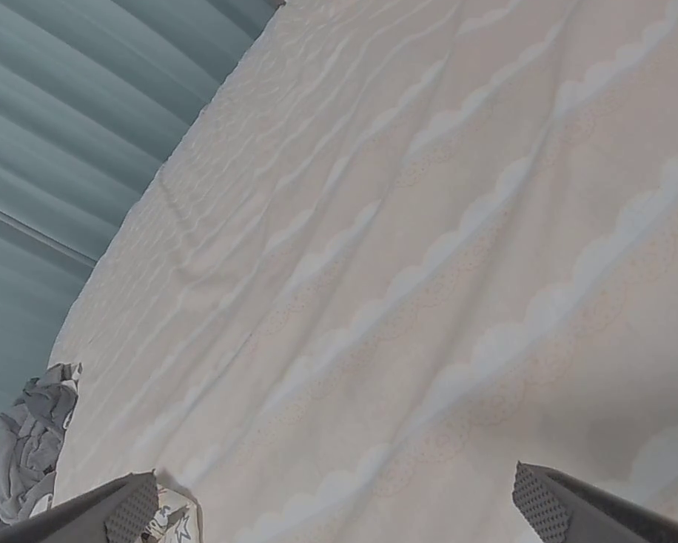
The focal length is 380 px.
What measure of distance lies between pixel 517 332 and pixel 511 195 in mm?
75

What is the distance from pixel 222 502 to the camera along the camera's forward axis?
0.24m

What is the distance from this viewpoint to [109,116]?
1.28m

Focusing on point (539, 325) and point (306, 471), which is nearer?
point (539, 325)

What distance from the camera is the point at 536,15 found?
241 mm

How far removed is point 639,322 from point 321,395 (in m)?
0.17

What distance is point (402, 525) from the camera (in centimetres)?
15.1

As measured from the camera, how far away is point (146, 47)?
47.00 inches

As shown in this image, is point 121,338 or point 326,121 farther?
point 121,338

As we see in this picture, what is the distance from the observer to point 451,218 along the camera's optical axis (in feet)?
0.70

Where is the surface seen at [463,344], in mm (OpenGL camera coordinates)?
(59, -34, -175)

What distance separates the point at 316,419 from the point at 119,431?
36.8cm

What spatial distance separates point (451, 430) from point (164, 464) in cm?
28.1

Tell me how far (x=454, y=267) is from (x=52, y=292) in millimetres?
1961

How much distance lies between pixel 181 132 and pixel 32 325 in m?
1.25

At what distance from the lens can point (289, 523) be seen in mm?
194

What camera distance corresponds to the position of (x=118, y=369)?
0.55 metres

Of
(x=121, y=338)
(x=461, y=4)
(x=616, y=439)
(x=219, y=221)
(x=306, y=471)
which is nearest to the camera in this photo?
(x=616, y=439)

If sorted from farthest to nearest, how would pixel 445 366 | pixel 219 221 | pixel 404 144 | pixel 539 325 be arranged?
pixel 219 221
pixel 404 144
pixel 445 366
pixel 539 325

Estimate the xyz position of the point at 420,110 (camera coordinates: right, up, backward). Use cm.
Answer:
(6.3, 12.5, -28.4)

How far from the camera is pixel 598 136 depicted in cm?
16.8

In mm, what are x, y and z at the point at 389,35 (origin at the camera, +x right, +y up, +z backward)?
(59, 271, -400)

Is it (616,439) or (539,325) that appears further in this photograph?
(539,325)
